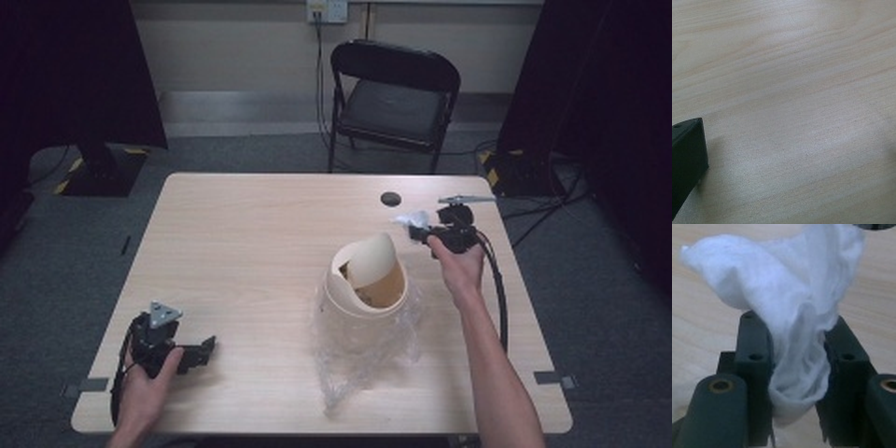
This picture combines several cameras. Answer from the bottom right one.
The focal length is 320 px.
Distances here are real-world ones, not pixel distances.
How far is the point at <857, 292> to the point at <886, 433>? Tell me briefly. That's roughly 0.166 m.
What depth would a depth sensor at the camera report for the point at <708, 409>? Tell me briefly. That's 0.064 m.
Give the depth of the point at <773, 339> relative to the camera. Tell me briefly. Its depth is about 0.087 m.
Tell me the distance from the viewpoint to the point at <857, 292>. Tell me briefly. Roughly 0.221 m.
